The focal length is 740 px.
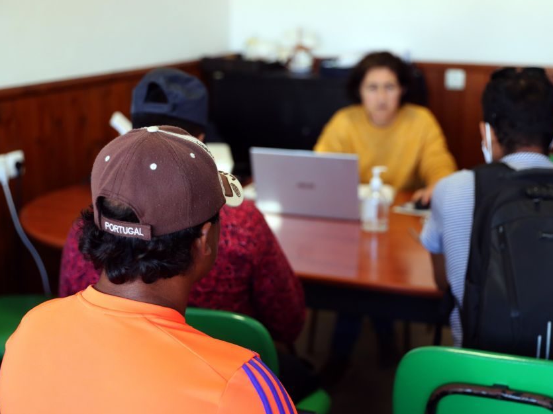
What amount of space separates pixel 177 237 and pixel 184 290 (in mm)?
98

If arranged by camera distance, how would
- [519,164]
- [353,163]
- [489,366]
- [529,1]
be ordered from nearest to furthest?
[489,366]
[519,164]
[353,163]
[529,1]

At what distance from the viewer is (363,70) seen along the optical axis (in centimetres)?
324

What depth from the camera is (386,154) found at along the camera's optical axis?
10.8ft

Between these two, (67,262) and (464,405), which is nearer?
(464,405)

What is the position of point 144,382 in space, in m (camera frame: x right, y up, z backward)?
(-0.17, -0.23, -0.96)

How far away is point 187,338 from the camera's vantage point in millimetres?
1028

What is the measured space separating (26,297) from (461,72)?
2.82 m

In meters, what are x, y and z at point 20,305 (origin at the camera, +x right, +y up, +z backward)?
(-0.90, -0.35, -2.62)

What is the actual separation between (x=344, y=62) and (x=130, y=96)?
1318 mm

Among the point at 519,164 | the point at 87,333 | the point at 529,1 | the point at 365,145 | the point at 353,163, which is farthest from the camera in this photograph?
the point at 529,1

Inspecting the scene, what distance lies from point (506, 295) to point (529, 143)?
431 millimetres

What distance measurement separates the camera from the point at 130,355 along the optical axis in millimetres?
983

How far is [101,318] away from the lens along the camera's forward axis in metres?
1.04

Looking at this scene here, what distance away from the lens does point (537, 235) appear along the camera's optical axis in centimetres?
158

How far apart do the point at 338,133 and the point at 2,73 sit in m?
1.44

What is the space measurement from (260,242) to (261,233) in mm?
21

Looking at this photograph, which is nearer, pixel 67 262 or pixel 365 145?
pixel 67 262

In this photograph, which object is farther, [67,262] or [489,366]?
[67,262]

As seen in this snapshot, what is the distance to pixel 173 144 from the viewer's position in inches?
42.5

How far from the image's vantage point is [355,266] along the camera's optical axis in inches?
84.6

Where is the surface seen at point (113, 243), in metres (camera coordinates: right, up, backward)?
(-0.23, -0.05, -1.07)

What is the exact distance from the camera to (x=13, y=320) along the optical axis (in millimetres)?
2499
